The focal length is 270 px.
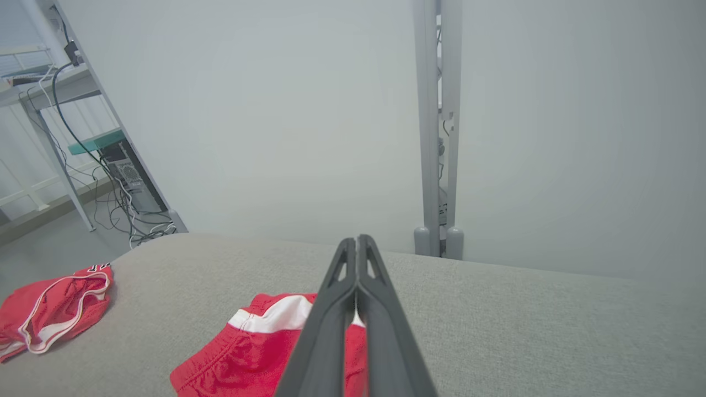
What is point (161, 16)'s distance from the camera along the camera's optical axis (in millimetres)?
621

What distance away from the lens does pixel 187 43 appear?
2.085ft

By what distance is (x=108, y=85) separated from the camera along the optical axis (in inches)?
31.83

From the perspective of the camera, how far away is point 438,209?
61.7 centimetres

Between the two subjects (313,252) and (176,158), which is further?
(176,158)

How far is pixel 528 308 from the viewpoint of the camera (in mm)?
280

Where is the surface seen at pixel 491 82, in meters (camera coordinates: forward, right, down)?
(0.454, 0.239, -0.196)

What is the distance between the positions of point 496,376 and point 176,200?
109.4 cm

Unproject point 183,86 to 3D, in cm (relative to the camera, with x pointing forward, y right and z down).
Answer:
(70.7, -44.3, -29.4)

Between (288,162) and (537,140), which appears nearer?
(537,140)

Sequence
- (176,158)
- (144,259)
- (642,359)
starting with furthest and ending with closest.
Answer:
(176,158)
(144,259)
(642,359)

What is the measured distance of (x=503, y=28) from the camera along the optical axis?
1.352 feet

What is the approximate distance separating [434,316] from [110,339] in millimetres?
395

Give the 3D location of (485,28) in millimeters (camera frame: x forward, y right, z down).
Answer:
(421, 213, -269)

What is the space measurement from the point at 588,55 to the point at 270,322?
0.552m

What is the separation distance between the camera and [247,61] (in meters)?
0.604

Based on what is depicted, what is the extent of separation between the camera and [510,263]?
612 millimetres

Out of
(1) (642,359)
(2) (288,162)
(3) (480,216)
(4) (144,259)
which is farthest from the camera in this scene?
(2) (288,162)

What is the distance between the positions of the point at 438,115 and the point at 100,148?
51.59 inches

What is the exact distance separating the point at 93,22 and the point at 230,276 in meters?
0.845

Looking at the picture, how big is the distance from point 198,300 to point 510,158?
0.563 m

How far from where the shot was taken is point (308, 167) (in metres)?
0.687

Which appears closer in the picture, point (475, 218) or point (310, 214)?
point (475, 218)
